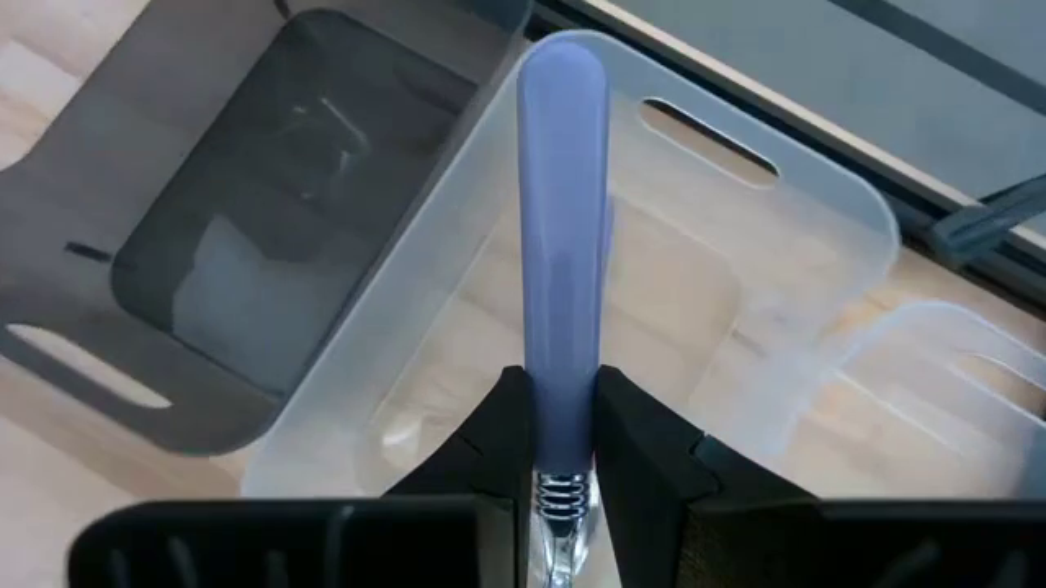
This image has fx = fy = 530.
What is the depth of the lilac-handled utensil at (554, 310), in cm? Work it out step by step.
Real size ≈ 1.4 cm
Endpoints: (526, 311), (601, 309)
Size in the image = √((601 - 526)² + (311 - 309)²) = 75 px
Distance from the camera = focal length · real size / size in the image = 530 · 1.4 / 75 = 9.9 cm
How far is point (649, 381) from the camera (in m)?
0.236
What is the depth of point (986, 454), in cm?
23.5
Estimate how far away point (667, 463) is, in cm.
6.8
